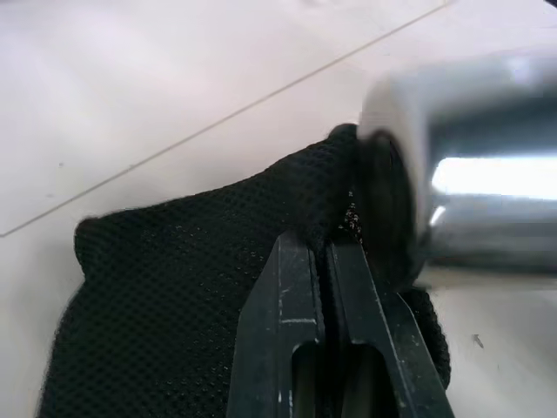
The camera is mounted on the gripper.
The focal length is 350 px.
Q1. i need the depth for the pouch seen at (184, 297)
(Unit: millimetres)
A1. Roughly 112 mm.

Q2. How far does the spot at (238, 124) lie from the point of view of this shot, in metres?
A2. It's roughly 0.234 m from the lens.

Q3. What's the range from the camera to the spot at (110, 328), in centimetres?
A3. It's 11.3 cm away.

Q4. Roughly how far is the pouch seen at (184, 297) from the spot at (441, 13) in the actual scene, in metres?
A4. Close to 0.465 m.

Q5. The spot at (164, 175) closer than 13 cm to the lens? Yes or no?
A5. no

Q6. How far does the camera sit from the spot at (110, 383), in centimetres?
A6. Depth: 10.6 cm.

